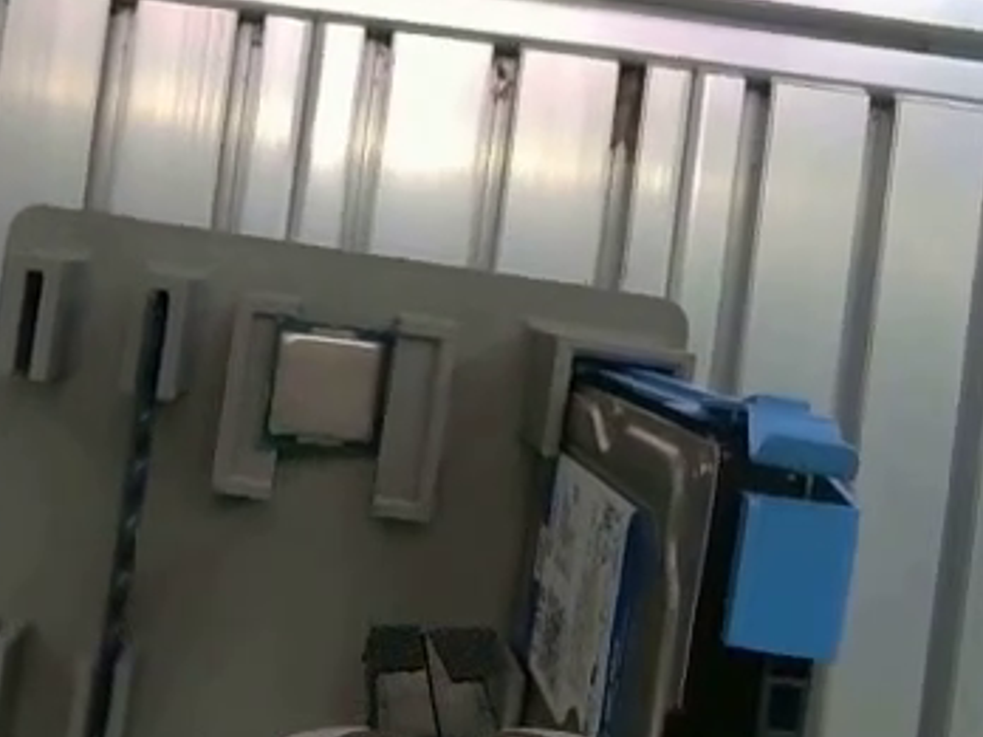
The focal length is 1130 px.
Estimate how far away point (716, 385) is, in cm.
35.0
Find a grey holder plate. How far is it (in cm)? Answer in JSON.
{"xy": [91, 549], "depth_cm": 33.4}
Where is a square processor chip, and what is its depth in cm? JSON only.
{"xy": [326, 388], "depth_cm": 32.9}
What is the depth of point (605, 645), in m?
0.236
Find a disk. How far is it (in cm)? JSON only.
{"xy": [614, 580], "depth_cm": 23.6}
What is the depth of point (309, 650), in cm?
33.5
